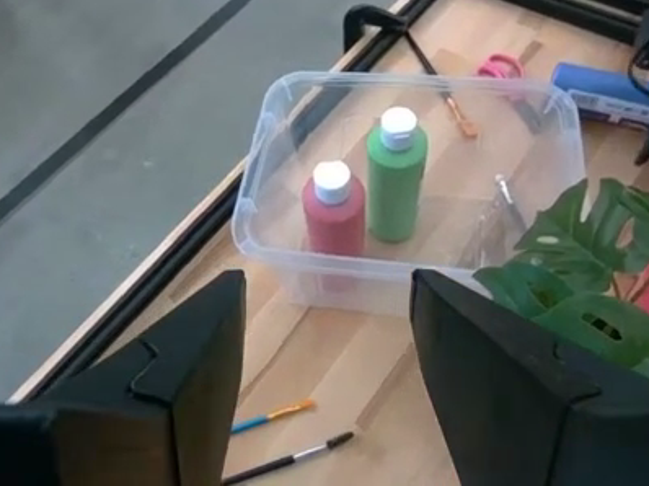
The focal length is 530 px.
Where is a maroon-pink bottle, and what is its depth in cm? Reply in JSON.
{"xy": [335, 191], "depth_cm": 39.1}
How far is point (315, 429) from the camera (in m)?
0.456
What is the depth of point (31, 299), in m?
1.576
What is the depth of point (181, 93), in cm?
194.6
